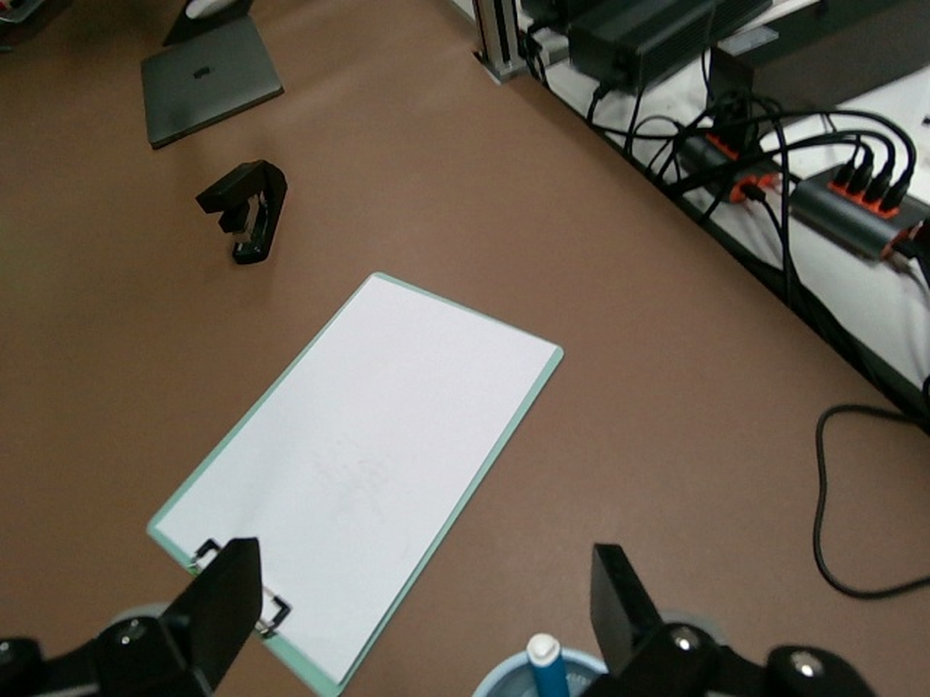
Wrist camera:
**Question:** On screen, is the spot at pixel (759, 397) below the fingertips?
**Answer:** no

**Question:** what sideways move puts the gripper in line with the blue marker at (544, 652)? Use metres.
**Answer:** 0.045 m right

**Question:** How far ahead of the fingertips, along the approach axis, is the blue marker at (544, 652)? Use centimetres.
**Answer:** about 7.4 cm

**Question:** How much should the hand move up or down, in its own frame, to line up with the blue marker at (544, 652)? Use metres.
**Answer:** 0.083 m down

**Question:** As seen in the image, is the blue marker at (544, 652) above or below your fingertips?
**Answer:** below

